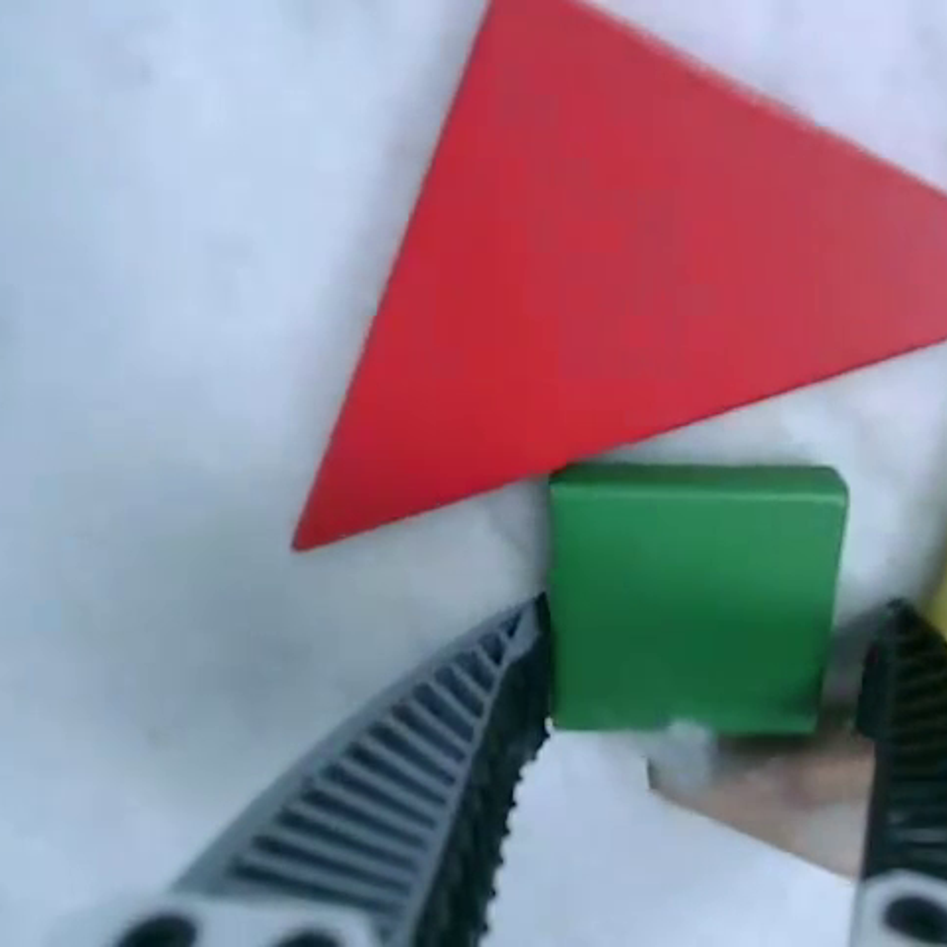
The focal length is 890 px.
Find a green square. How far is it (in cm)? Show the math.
Pixel: (691, 573)
Endpoints: (549, 595), (833, 601)
Size in the image = √((833 − 549)² + (601 − 595)²) = 284 px
Physical size ≈ 3.4 cm
Depth = focal length × physical size ÷ size in the image = 890 × 3.4 ÷ 284 = 10.7 cm
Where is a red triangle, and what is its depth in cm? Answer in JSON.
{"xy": [644, 251], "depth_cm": 9.2}
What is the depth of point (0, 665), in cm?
12.2
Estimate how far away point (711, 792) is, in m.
0.119
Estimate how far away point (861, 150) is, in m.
0.087
